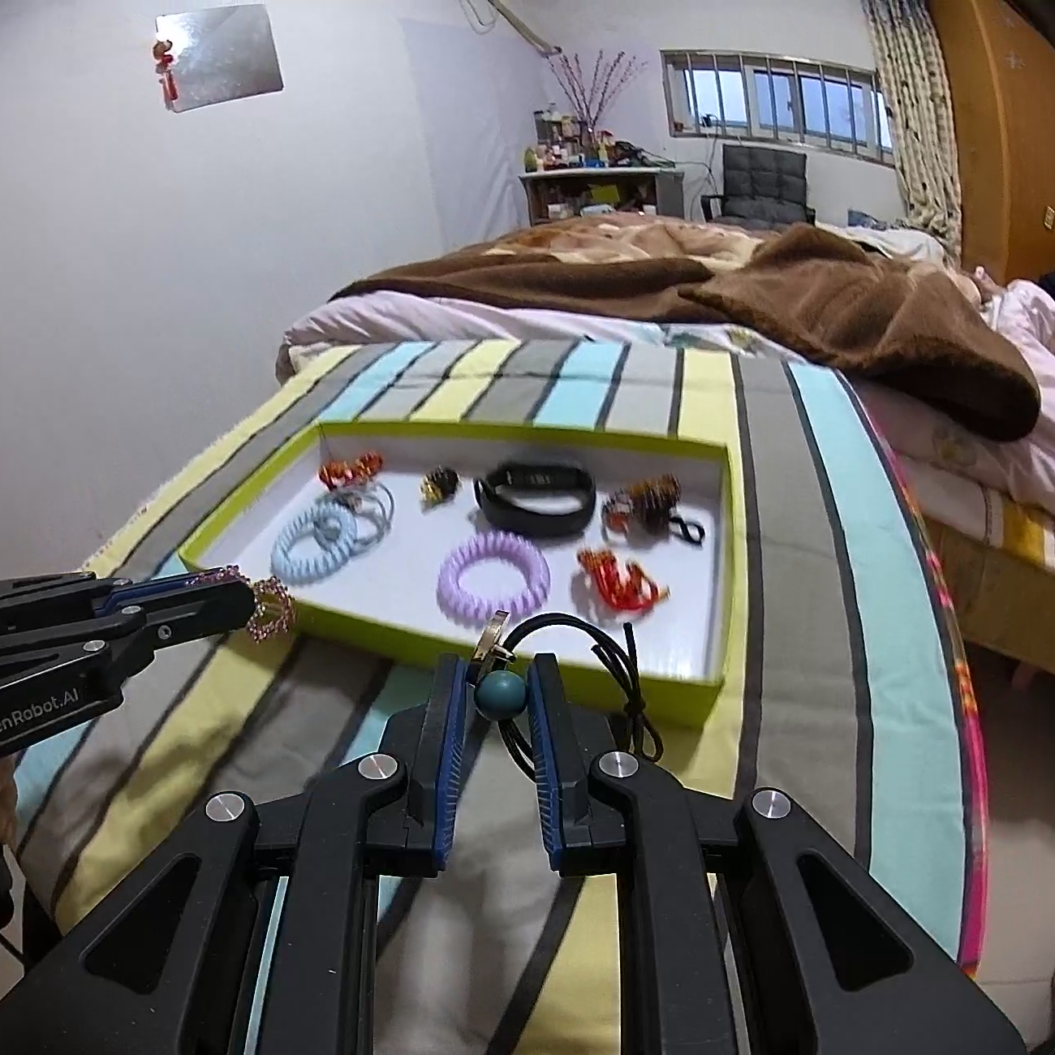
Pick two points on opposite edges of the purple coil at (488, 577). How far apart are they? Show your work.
Physical size ≈ 5.3 cm
Edge pixels: (438, 585), (548, 568)
Size in pixels = √((548 - 438)² + (585 - 568)²) = 111 px
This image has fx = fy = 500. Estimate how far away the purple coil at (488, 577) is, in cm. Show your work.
Distance from the camera = focal length × physical size / size in pixels = 500 × 5.3 / 111 = 23.9 cm
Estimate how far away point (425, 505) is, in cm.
29.4
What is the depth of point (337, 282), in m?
1.462
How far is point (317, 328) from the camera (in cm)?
76.5
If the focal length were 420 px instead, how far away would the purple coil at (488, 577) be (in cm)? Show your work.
Distance from the camera = focal length × physical size / size in pixels = 420 × 5.3 / 111 = 20.1 cm
